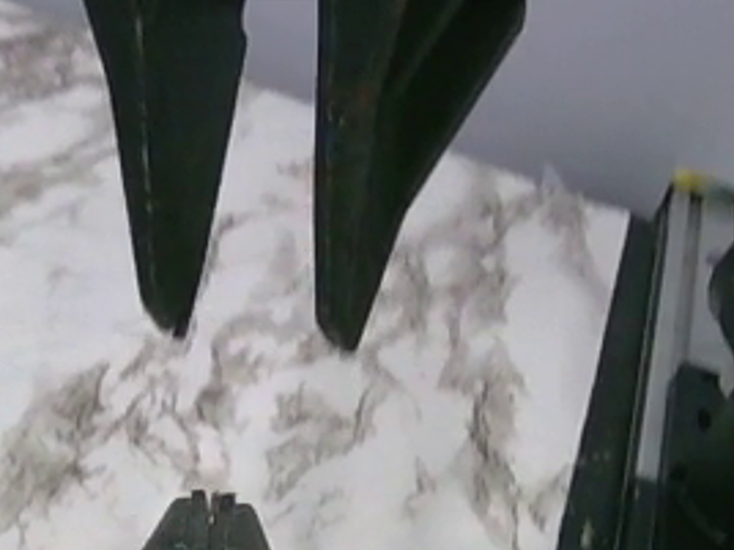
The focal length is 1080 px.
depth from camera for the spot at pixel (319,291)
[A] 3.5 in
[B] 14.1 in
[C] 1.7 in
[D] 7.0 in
D
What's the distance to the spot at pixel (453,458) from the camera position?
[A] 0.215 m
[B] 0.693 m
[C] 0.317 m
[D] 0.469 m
D
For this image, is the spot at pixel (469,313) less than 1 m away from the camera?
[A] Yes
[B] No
A
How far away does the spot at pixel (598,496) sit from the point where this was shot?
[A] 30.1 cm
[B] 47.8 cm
B
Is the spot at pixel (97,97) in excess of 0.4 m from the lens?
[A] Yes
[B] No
A
